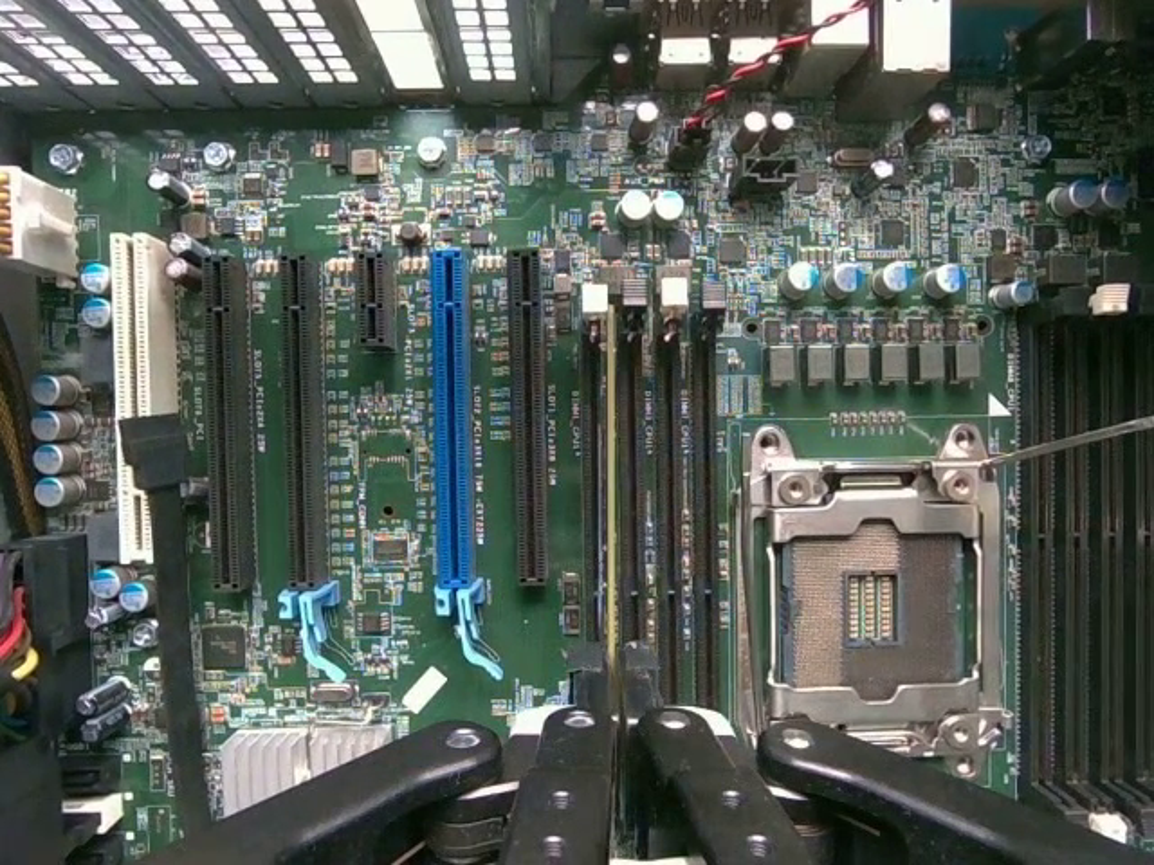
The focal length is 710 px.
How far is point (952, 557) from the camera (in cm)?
20.0
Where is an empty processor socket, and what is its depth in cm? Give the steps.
Location: (877, 606)
Endpoints: (767, 595), (1000, 586)
Size in pixels = √((1000 − 767)² + (595 − 586)²) = 233 px
Actual size ≈ 6.8 cm
Distance = focal length × actual size ÷ size in pixels = 710 × 6.8 ÷ 233 = 20.7 cm
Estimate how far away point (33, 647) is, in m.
0.174
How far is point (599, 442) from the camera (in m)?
0.198
